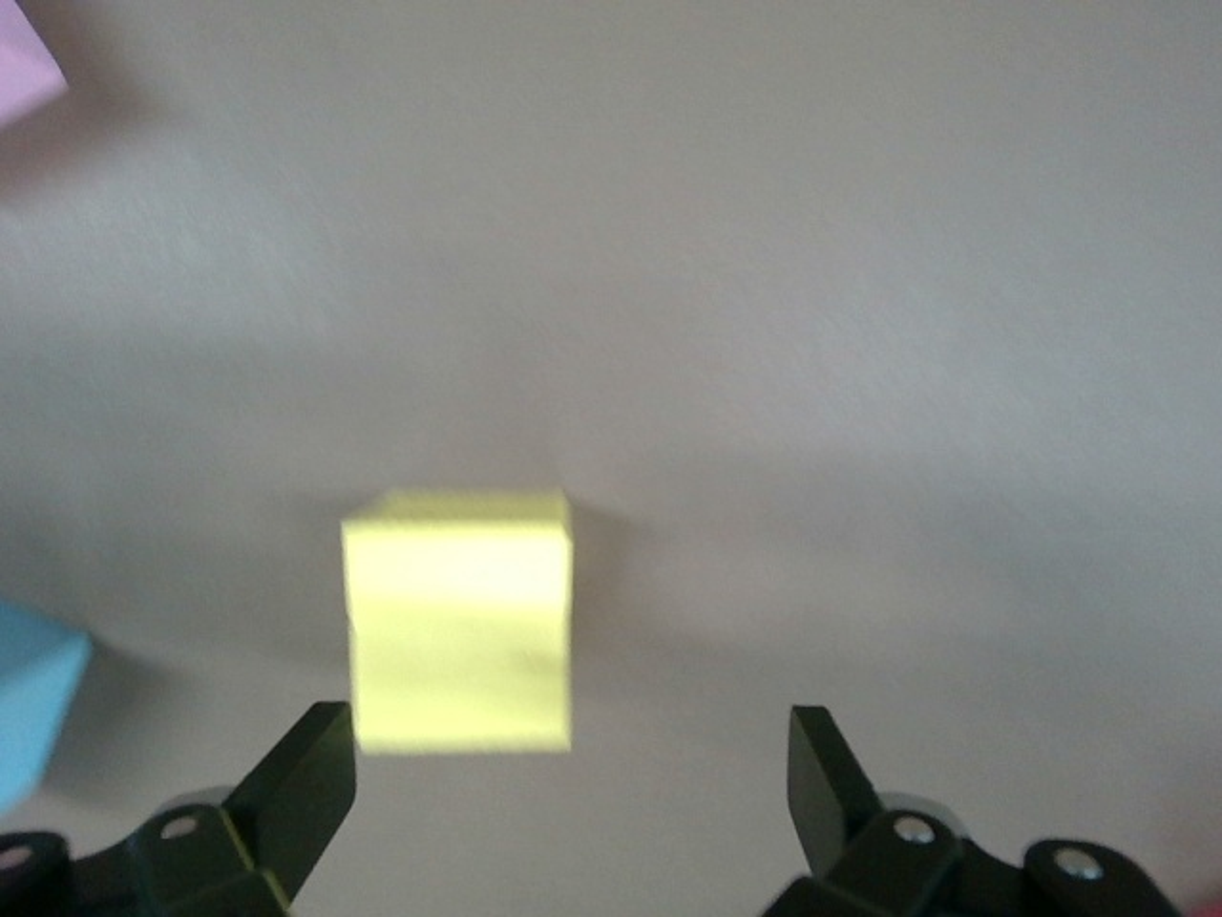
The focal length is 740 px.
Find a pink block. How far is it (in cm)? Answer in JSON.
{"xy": [31, 81], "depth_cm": 23.1}
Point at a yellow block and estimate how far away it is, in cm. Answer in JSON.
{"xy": [461, 574], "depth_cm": 20.1}
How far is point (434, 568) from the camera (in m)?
0.20
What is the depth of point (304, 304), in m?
0.25
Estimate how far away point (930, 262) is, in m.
0.26
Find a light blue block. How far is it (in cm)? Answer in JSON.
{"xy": [44, 654], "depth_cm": 23.8}
